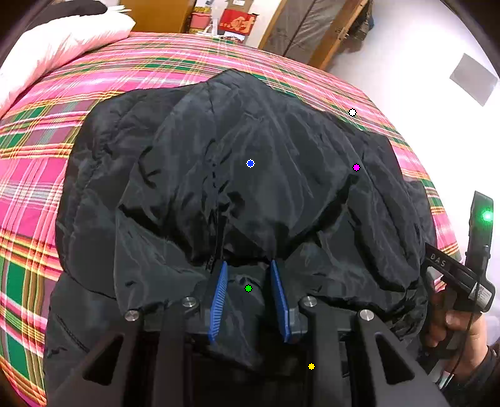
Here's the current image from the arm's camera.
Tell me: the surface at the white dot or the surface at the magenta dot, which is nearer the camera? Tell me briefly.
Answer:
It looks like the surface at the magenta dot is nearer.
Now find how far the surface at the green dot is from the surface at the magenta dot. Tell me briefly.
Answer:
About 12.7 cm.
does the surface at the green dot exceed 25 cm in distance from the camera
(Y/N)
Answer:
N
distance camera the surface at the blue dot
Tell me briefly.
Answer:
Looks like 12.5 cm.
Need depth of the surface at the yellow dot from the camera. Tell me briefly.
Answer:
That's 4.3 cm.
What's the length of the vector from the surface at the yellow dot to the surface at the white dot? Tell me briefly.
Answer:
Just about 73.2 cm.
